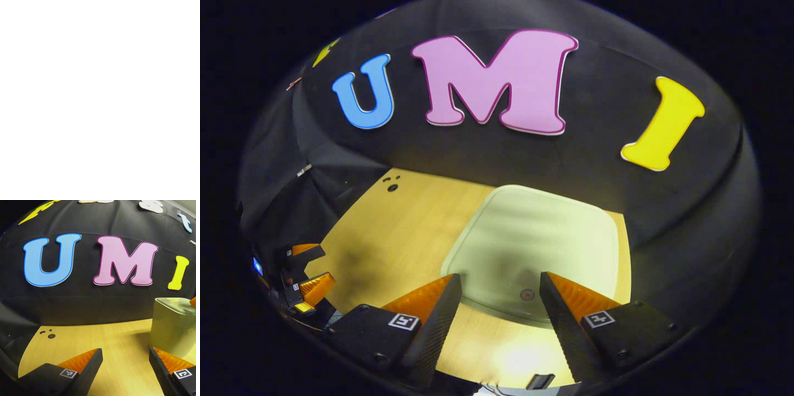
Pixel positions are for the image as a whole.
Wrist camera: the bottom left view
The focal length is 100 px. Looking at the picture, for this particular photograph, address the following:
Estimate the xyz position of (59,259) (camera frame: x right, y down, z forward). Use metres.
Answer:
(-0.197, -0.204, 0.433)

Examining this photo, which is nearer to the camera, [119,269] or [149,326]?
[119,269]

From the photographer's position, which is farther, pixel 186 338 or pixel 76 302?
pixel 76 302

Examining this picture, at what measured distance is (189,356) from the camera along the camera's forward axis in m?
0.25

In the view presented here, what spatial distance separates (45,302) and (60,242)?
0.37 meters

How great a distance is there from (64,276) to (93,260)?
160 mm

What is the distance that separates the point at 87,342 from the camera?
1.629ft

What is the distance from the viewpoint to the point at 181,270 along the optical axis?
0.48m

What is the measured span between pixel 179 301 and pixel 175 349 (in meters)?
0.21

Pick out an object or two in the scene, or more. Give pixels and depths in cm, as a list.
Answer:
- pale green desktop bin [175,335]: 22.7 cm
- wooden table [112,340]: 50.2 cm

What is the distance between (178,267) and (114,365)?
72.6 cm

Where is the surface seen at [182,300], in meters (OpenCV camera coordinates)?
(0.339, 0.005, 0.306)

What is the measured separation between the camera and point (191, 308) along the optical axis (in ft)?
0.70

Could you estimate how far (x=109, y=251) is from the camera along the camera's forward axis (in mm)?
440

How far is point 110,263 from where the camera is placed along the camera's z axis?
1.521 ft

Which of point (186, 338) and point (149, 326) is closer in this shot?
point (186, 338)

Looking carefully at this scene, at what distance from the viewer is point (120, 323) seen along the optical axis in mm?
669

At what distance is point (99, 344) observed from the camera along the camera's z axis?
0.47m
